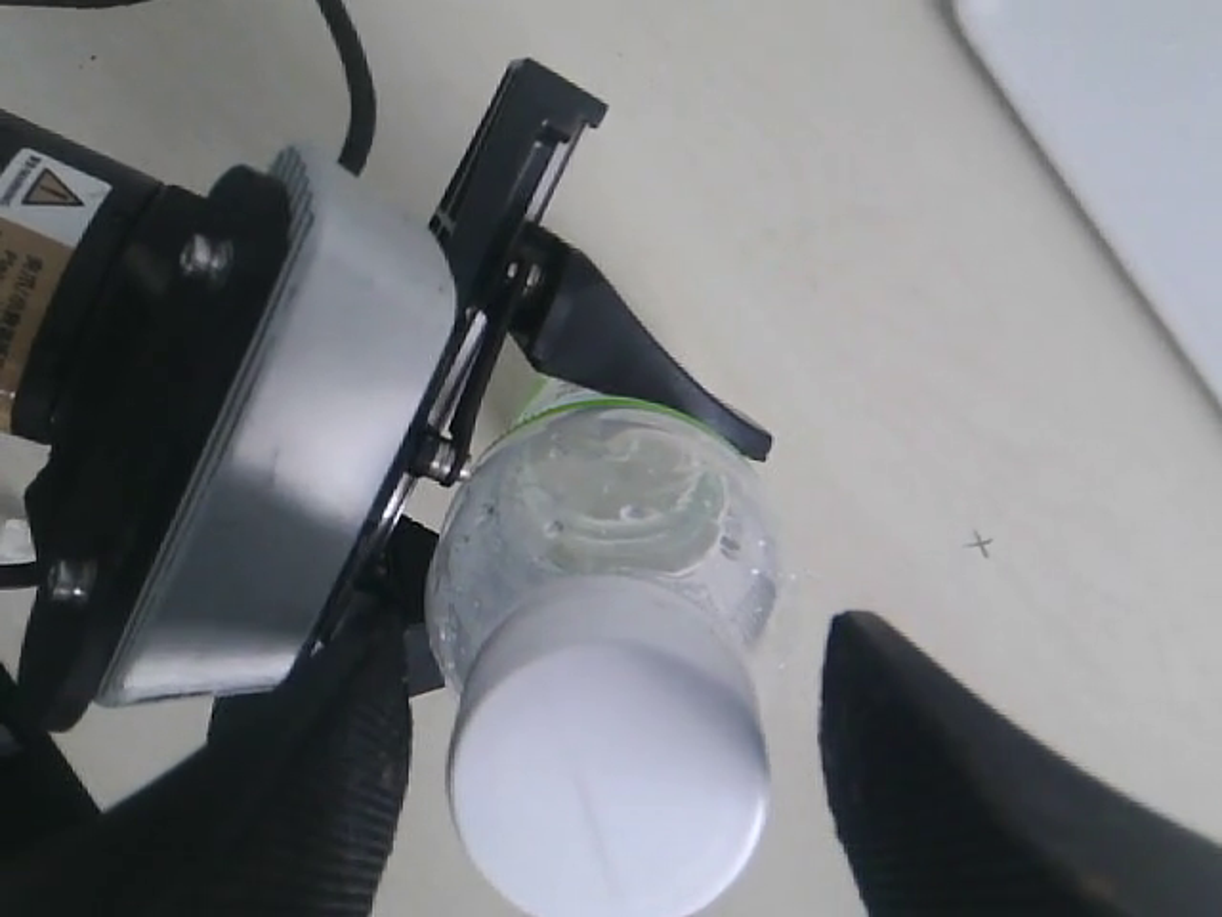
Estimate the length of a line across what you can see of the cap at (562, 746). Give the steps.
Physical size ≈ 3.7 cm
Endpoints: (451, 746), (764, 746)
Size in pixels = 764 − 451 = 313 px
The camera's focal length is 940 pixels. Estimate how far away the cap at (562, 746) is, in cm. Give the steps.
Depth = focal length × physical size / size in pixels = 940 × 3.7 / 313 = 11.1 cm
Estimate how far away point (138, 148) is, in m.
0.354
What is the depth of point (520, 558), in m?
0.145
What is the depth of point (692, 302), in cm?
33.9
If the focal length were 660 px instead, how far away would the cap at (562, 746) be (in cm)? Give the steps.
Depth = focal length × physical size / size in pixels = 660 × 3.7 / 313 = 7.8 cm
